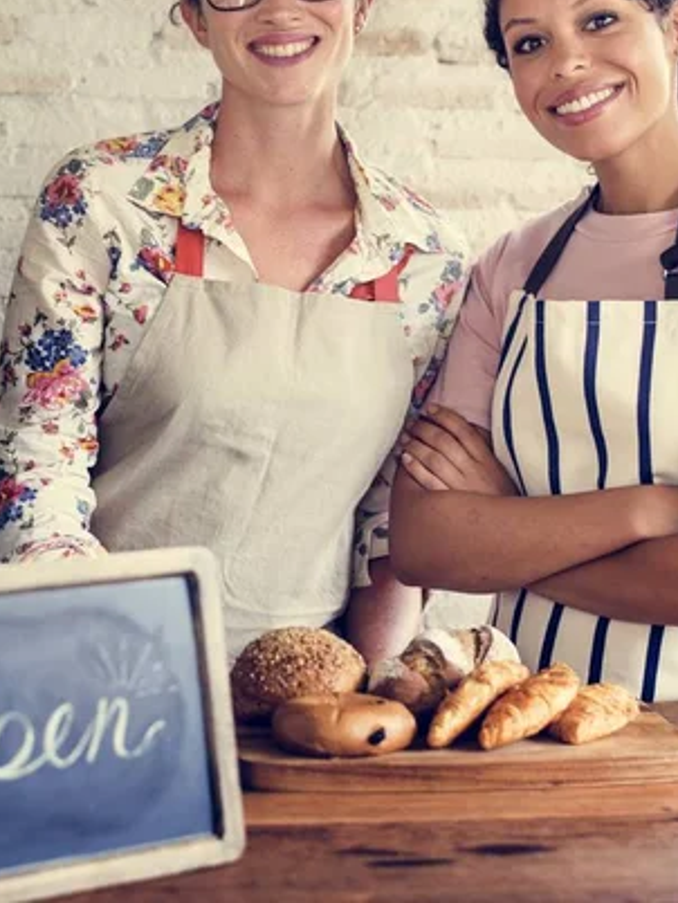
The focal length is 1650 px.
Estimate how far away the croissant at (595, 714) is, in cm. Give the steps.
Endpoints: (559, 716), (639, 716)
Actual size ≈ 7.0 cm
Apparent size = 639 - 559 = 80 px
Distance from the camera = focal length × actual size / apparent size = 1650 × 7.0 / 80 = 144.4 cm
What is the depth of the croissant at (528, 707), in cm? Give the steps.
Endpoints: (478, 744), (574, 673)
Actual size ≈ 10.3 cm
Apparent size = √((574 - 478)² + (744 - 673)²) = 119 px
Distance from the camera = focal length × actual size / apparent size = 1650 × 10.3 / 119 = 142.8 cm
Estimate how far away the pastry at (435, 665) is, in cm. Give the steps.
Endpoints: (371, 694), (496, 628)
Actual size ≈ 12.8 cm
Apparent size = √((496 - 371)² + (694 - 628)²) = 141 px
Distance from the camera = focal length × actual size / apparent size = 1650 × 12.8 / 141 = 149.8 cm
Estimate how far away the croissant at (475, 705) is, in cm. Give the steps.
Endpoints: (425, 744), (518, 662)
Actual size ≈ 10.7 cm
Apparent size = √((518 - 425)² + (744 - 662)²) = 124 px
Distance from the camera = focal length × actual size / apparent size = 1650 × 10.7 / 124 = 142.4 cm
